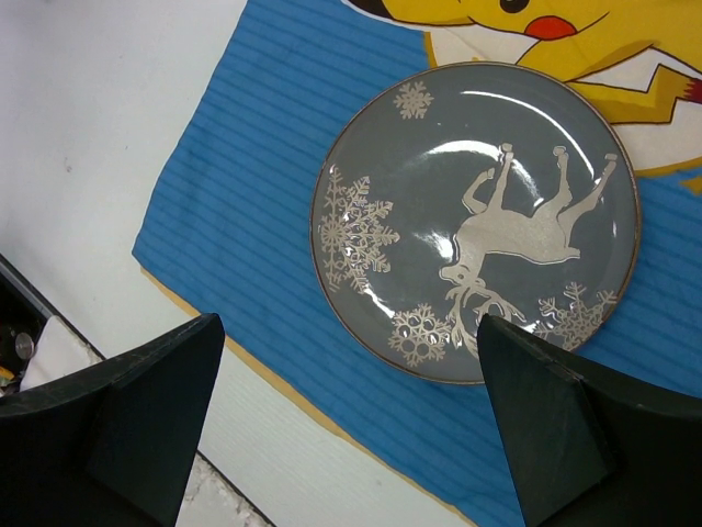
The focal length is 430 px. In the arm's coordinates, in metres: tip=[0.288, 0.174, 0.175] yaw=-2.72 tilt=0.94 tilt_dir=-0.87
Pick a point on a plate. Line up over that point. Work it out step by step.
Plate: at (476, 194)
Going straight down, the gripper lands at: (434, 298)
Error right in the picture ≈ 0.029 m
Error up in the picture ≈ 0.070 m
Picture right, in the arm's axes = (cos(yaw), sin(yaw)) = (cos(-2.72), sin(-2.72)) = (-0.912, -0.409)
Picture up, in the arm's axes = (-sin(yaw), cos(yaw)) = (0.409, -0.912)
Move = error right × picture right + error up × picture up = 0.029 × (-0.912, -0.409) + 0.070 × (0.409, -0.912) = (0.002, -0.076) m
Target = tip + move = (0.288, 0.174) + (0.002, -0.076) = (0.290, 0.098) m
Length of the move = √(0.002² + (-0.076)²) = 0.076 m
Lined up to begin with (within 0.02 m)? 0.076 ≥ 0.02, so no
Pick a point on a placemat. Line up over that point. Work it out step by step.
Placemat: at (223, 240)
Going straight down, the gripper lands at: (434, 298)
Error right in the picture ≈ -0.181 m
Error up in the picture ≈ 0.046 m
Picture right, in the arm's axes = (cos(yaw), sin(yaw)) = (cos(-2.72), sin(-2.72)) = (-0.912, -0.409)
Picture up, in the arm's axes = (-sin(yaw), cos(yaw)) = (0.409, -0.912)
Move = error right × picture right + error up × picture up = -0.181 × (-0.912, -0.409) + 0.046 × (0.409, -0.912) = (0.184, 0.032) m
Target = tip + move = (0.288, 0.174) + (0.184, 0.032) = (0.472, 0.206) m
Length of the move = √(0.184² + 0.032²) = 0.187 m
Lined up to begin with (within 0.02 m)? 0.187 ≥ 0.02, so no
